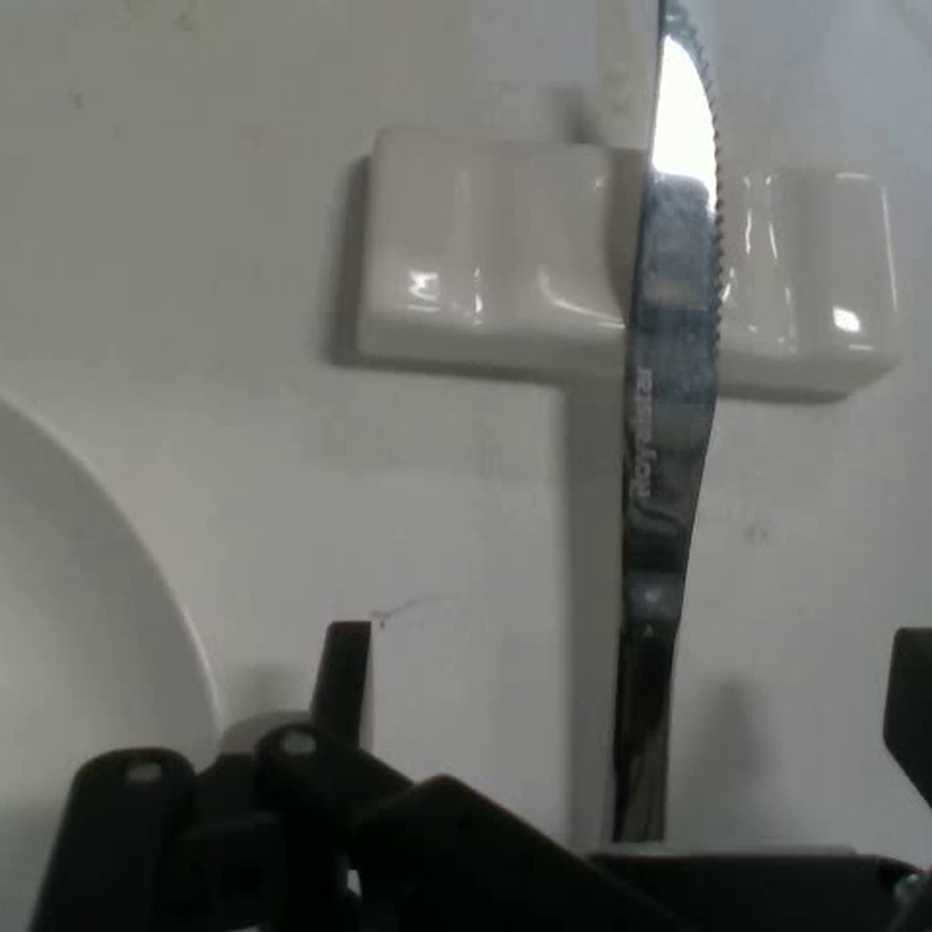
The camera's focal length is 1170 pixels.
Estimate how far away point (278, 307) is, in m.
0.238
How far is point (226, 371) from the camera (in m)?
0.235
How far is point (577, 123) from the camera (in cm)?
25.2
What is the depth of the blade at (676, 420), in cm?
23.1
